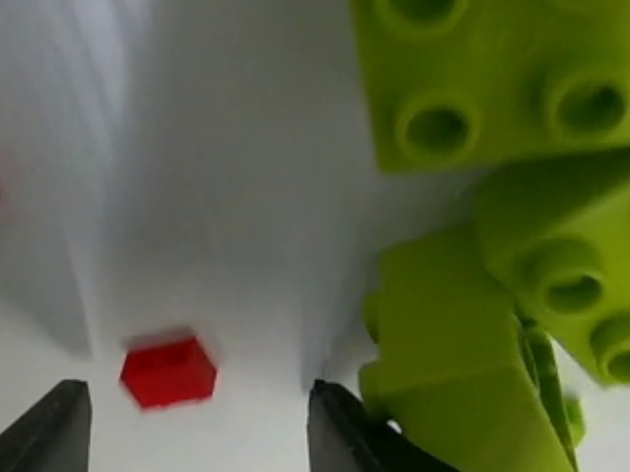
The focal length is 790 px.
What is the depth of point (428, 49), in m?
0.087
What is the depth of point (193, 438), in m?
0.171
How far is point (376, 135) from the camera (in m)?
0.095
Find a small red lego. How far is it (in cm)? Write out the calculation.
Pixel: (167, 370)
Edges: (123, 381), (214, 365)
Size in the image = √((214 − 123)² + (381 − 365)²) = 92 px
True size ≈ 1.8 cm
Depth = focal length × true size / size in the image = 790 × 1.8 / 92 = 15.5 cm
